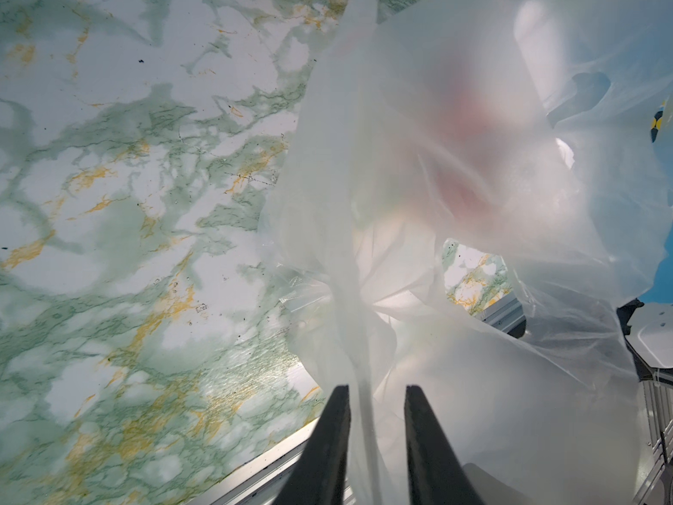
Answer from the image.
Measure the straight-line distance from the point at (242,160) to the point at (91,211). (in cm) 12.6cm.
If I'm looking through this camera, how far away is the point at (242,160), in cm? 29.9cm.
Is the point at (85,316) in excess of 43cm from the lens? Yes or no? No.
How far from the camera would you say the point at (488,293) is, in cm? 43.2cm.
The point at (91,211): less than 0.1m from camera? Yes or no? No.
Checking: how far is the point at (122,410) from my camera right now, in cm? 28.0cm.
